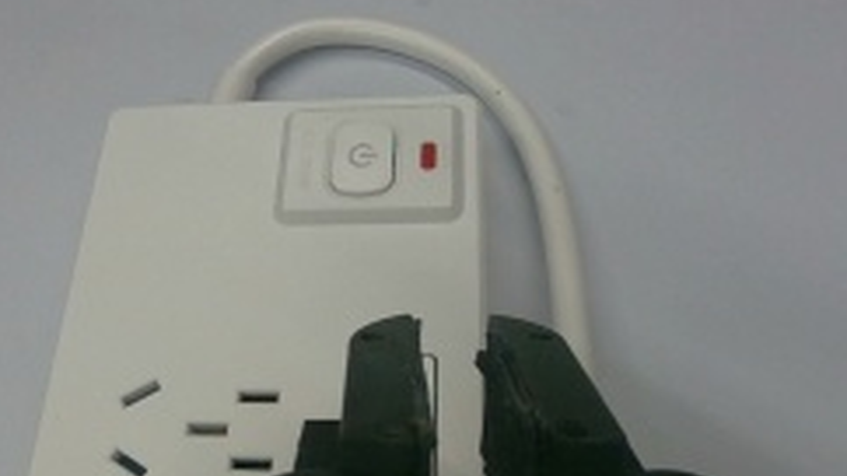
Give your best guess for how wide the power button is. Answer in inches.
0.5
